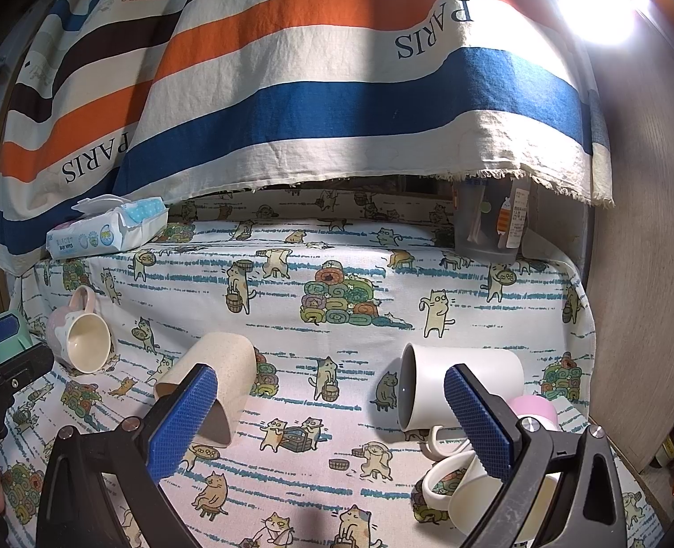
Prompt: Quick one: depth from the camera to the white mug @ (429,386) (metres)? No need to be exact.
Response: I'd say 0.19 metres.

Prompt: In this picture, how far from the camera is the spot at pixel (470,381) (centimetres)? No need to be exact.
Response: The spot at pixel (470,381) sits about 9 centimetres away.

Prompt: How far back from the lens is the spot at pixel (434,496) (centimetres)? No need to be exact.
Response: Roughly 13 centimetres.

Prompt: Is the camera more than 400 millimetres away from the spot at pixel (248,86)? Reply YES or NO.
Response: NO

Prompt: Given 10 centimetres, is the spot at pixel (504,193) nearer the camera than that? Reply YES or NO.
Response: NO

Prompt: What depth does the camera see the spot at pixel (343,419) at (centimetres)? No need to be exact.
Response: The spot at pixel (343,419) sits about 24 centimetres away.

